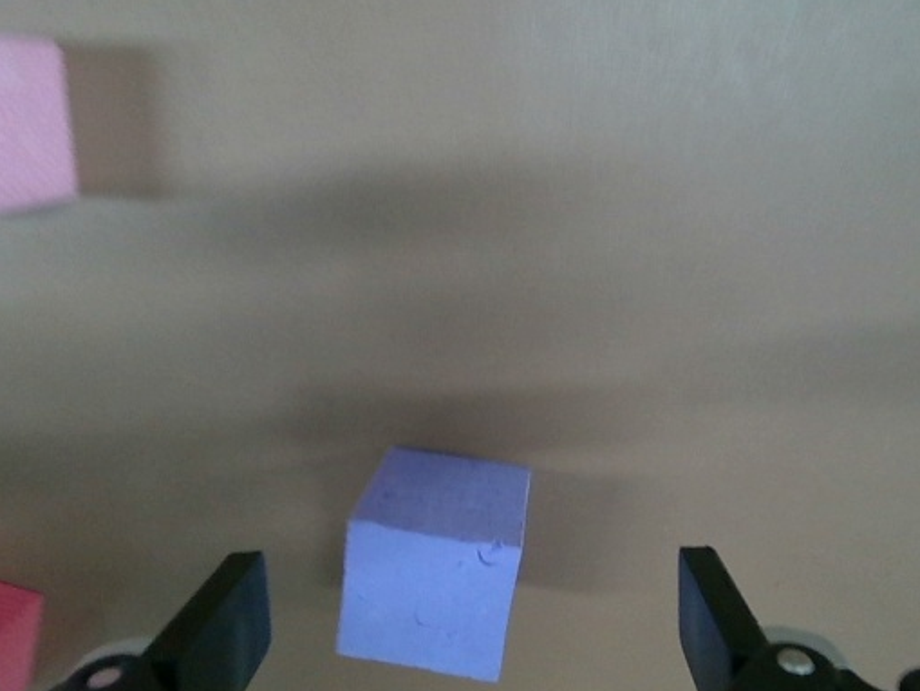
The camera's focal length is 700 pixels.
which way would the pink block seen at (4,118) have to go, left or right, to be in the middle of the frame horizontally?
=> Right
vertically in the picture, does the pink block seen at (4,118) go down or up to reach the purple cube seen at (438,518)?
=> Down
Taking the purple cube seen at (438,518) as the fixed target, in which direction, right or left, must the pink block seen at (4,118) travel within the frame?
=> Right
